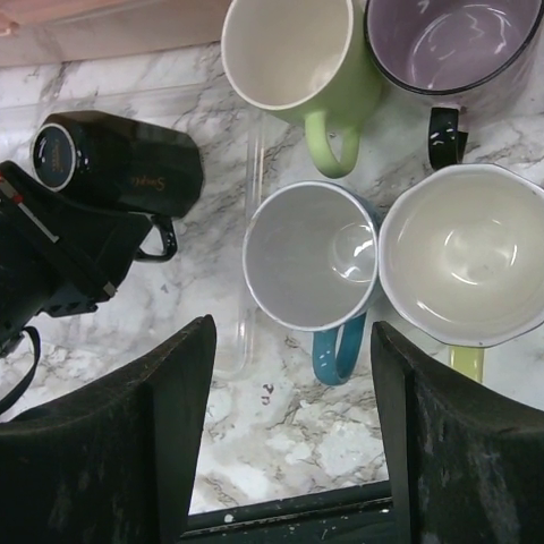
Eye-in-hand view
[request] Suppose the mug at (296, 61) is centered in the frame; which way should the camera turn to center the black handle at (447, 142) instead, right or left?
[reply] Right
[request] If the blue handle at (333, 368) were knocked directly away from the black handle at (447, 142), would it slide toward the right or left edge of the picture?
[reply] Left
